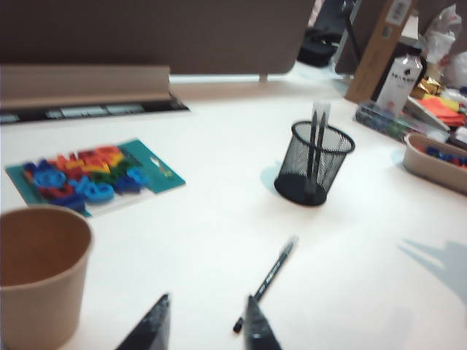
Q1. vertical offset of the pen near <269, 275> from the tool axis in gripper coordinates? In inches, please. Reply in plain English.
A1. The up/down offset of the pen near <269, 275> from the tool axis, in gripper coordinates, is 7.3 in down.

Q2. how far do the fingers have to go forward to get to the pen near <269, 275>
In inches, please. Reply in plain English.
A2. The approach-axis offset between the TCP and the pen near <269, 275> is 7.7 in.

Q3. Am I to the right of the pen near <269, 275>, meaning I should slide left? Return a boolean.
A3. false

